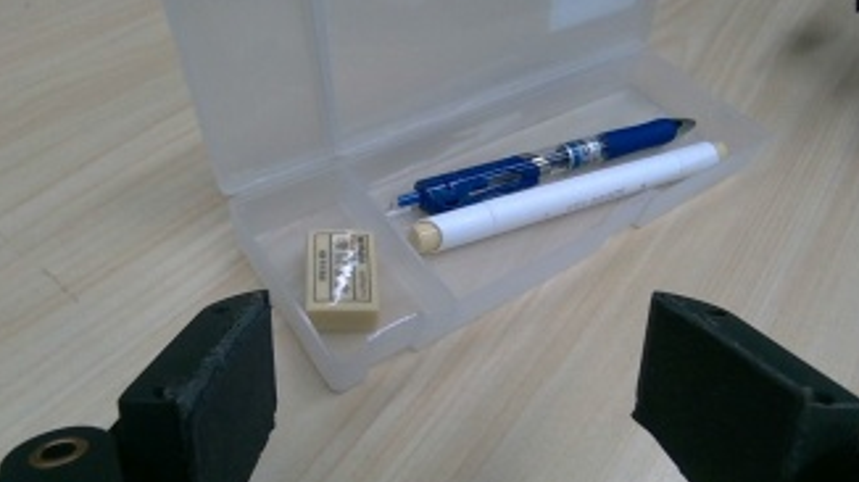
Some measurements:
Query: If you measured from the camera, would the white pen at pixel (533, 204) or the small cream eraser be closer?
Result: the small cream eraser
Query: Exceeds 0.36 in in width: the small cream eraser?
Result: yes
